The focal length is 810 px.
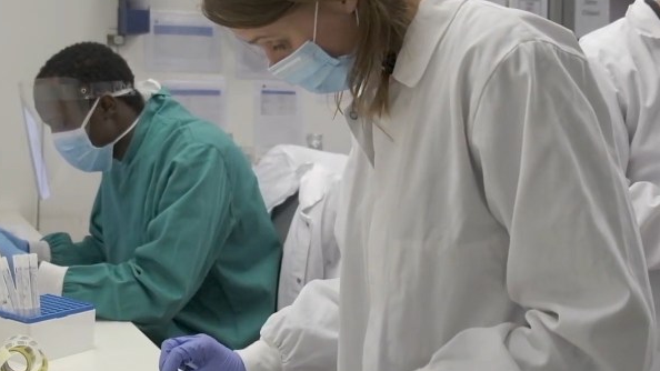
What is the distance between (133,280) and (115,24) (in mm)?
1576

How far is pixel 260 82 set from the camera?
317cm

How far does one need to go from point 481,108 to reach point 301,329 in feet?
1.76

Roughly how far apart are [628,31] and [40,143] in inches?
62.0

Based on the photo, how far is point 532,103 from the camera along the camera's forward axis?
760 mm

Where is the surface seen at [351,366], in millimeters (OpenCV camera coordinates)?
(26, 219, 1003)

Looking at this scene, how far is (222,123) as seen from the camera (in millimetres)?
3122

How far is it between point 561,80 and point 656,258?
74 centimetres

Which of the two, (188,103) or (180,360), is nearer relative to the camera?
(180,360)

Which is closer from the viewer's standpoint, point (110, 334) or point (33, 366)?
point (33, 366)

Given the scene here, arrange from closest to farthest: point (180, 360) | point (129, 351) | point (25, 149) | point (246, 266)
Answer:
point (180, 360), point (129, 351), point (246, 266), point (25, 149)

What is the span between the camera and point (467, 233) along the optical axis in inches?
32.4

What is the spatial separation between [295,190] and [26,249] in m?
0.65

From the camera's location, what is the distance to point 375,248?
0.91 meters

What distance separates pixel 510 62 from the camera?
2.56ft

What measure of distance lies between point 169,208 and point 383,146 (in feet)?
2.68

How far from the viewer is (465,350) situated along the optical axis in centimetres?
80

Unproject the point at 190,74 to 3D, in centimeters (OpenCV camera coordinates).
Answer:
(-53, -42, 307)

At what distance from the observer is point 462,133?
0.82 metres

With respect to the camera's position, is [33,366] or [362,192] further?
[33,366]

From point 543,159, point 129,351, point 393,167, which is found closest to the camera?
point 543,159

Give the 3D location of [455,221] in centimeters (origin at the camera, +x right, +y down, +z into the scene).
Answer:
(13, 4, 83)

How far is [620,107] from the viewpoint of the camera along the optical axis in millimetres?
1496
